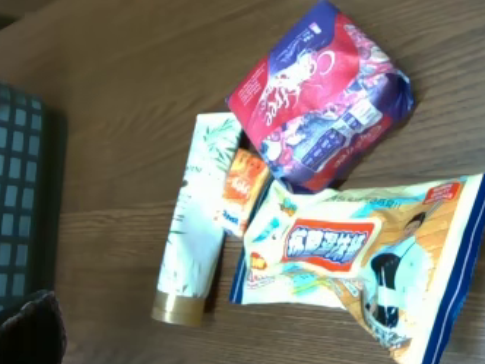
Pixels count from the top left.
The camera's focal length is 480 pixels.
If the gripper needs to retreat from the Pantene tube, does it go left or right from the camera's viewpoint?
right

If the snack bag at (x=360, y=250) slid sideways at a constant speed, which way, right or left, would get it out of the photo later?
left

